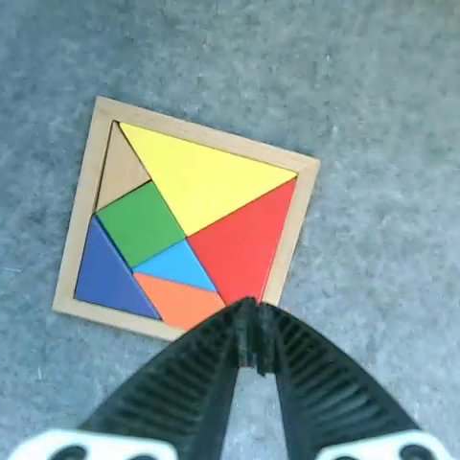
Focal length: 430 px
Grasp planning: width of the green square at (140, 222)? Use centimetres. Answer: About 3.5 cm.
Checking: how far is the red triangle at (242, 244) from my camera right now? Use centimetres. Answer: About 23.5 cm.
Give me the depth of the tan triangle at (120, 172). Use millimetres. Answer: About 229 mm.
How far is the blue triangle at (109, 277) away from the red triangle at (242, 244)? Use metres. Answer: About 0.075 m.
